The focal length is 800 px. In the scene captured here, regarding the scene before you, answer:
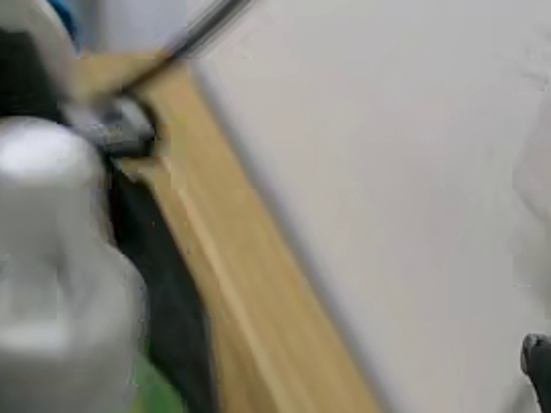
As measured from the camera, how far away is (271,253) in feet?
1.545

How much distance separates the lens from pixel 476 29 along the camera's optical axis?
0.340 meters

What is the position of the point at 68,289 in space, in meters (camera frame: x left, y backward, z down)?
(0.028, -0.107, 0.012)

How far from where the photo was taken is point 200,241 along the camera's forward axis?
18.45 inches

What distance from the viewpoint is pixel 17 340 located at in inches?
4.10

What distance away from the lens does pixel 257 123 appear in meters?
0.580

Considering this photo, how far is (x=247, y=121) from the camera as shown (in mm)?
593

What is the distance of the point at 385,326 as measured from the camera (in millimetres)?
438

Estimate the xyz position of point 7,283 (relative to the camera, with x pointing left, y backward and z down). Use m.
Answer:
(0.036, -0.105, 0.011)

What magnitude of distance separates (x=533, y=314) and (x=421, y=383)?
0.100 meters

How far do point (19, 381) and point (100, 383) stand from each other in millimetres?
12

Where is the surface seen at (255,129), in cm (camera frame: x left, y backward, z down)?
(1.5, -58.1, -5.3)

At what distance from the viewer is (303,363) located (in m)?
0.406

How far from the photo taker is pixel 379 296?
1.457 feet
